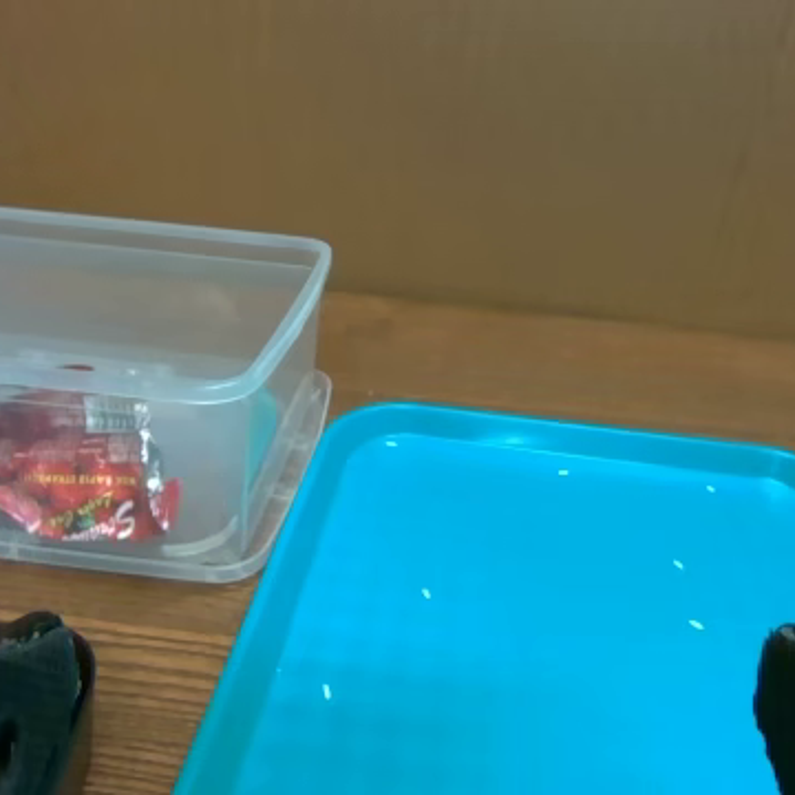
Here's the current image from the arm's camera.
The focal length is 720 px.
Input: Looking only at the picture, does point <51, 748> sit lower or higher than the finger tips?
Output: lower
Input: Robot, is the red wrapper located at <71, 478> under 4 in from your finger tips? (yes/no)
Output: no
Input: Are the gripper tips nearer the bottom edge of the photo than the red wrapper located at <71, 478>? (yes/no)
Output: yes
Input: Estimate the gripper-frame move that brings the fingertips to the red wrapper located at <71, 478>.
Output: 5.8 in to the left, 3.6 in down and 7.3 in forward
